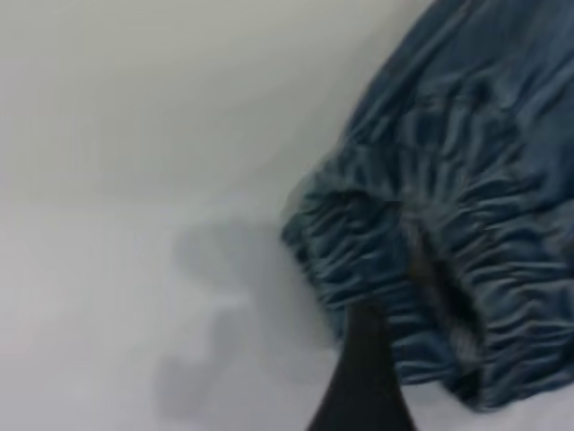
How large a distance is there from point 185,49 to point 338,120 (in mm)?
80

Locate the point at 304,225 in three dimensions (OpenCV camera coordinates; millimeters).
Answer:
(5, 1, 218)

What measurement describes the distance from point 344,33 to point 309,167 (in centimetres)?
6.7

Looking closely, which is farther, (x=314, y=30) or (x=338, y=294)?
(x=314, y=30)

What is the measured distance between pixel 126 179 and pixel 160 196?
18 mm

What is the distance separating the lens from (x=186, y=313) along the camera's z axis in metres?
0.255

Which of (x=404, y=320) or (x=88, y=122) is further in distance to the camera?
(x=88, y=122)

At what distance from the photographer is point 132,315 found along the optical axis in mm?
254

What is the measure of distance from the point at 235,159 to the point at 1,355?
0.454 feet

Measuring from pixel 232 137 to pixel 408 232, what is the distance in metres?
0.098

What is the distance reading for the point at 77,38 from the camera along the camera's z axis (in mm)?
261

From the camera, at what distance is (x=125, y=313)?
0.254 meters

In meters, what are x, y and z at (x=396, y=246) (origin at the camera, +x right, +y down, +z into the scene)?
(0.040, 0.010, 0.214)

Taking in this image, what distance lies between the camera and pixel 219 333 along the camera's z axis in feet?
0.837

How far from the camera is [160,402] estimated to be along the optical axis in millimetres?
252

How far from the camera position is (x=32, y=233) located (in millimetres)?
254

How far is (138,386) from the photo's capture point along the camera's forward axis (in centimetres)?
25.2

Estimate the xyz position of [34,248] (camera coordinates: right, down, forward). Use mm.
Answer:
(-118, 12, 254)

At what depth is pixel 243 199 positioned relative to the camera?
25.9cm

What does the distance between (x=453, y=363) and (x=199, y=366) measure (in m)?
0.114
